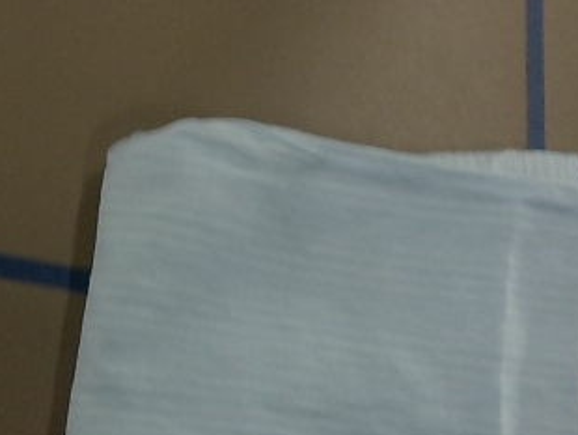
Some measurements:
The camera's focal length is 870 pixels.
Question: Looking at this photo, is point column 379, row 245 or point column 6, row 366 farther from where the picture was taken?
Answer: point column 379, row 245

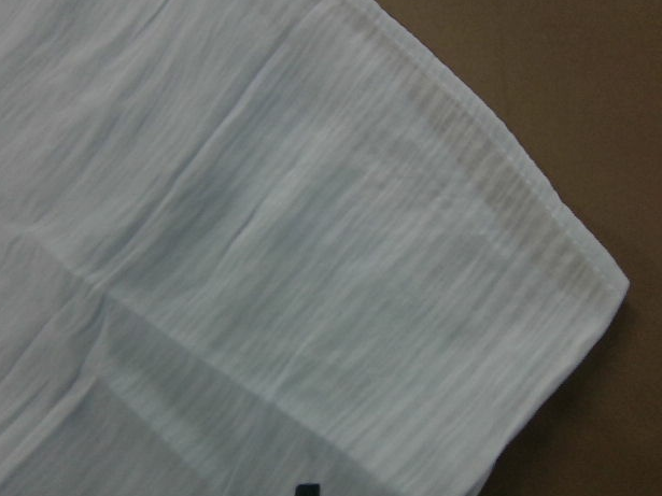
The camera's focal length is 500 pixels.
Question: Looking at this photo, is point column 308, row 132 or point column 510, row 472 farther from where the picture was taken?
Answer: point column 308, row 132

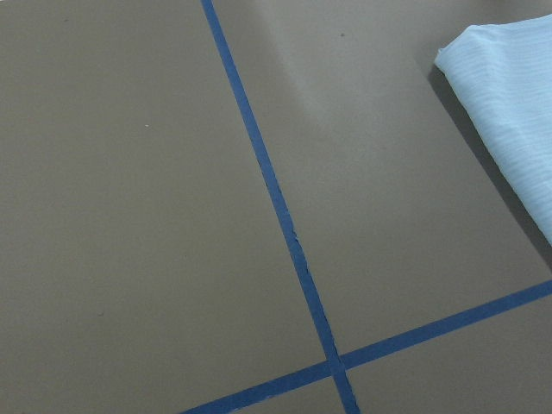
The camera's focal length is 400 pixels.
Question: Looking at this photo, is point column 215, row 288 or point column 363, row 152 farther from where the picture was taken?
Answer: point column 363, row 152

